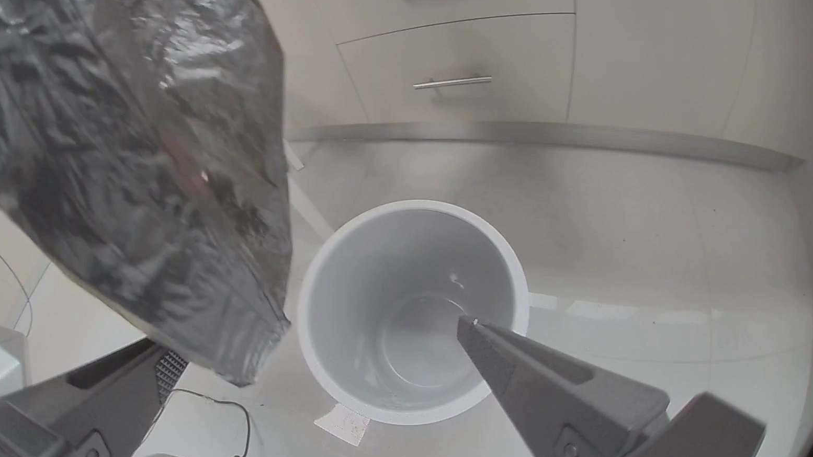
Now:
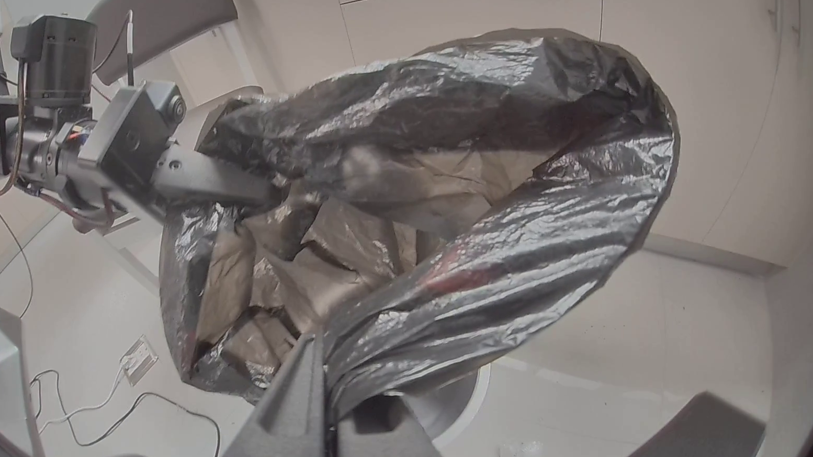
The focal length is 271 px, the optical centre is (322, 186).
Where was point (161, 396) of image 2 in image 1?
[188, 390]
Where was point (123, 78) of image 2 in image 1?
hidden
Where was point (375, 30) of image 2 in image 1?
out of view
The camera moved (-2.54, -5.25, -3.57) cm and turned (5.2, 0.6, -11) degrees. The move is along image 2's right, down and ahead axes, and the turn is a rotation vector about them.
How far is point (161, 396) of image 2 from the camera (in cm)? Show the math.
In image 1: (188, 390)
Lens distortion: too large to triangulate
Depth ≈ 49.9 cm
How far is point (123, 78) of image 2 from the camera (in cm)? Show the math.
In image 1: hidden, so can't triangulate
Depth ≈ 57.2 cm
